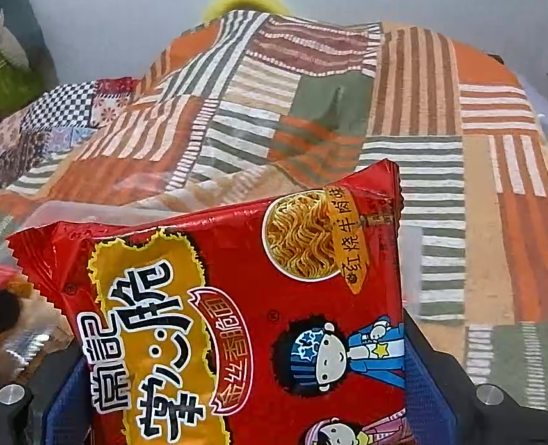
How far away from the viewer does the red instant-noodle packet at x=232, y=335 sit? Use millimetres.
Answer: 90
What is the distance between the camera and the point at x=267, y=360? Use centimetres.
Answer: 8.9
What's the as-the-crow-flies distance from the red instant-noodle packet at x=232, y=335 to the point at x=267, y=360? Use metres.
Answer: 0.010
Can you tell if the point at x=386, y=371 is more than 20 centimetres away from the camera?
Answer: no
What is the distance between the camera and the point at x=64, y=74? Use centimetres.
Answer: 150.8
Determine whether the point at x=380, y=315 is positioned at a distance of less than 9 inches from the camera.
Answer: yes
